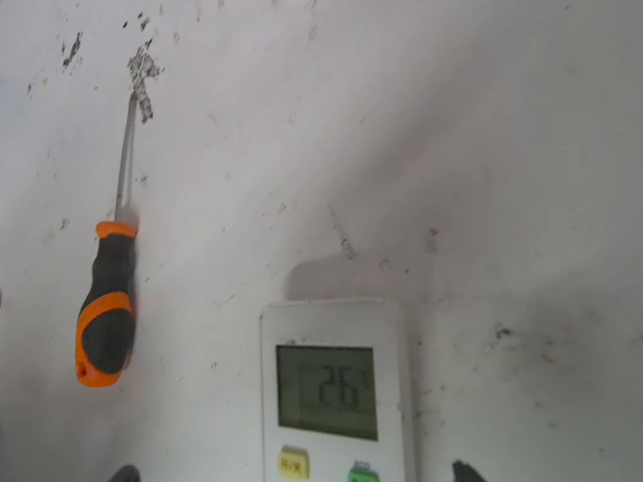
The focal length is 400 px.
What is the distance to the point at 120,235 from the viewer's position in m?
0.209

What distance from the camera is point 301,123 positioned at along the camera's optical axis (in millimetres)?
170

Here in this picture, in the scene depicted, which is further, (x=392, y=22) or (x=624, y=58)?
(x=392, y=22)

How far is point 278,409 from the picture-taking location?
145 millimetres

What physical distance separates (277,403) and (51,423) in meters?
0.191

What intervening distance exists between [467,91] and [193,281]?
5.48 inches

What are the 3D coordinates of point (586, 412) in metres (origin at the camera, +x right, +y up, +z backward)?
(0.071, -0.043, -0.113)

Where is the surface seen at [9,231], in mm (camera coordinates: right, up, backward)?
(-244, 6, -301)

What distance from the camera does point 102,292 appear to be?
19.9 cm

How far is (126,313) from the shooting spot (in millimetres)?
203

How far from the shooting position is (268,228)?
0.568 feet

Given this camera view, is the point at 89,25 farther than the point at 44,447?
Yes

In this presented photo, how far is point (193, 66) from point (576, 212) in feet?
0.599

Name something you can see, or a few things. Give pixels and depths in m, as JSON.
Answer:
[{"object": "remote control", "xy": [336, 400], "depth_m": 0.134}]

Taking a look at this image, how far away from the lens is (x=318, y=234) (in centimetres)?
16.1

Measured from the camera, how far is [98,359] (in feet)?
0.628

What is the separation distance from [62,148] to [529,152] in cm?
28.4

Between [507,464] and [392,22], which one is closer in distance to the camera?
[507,464]
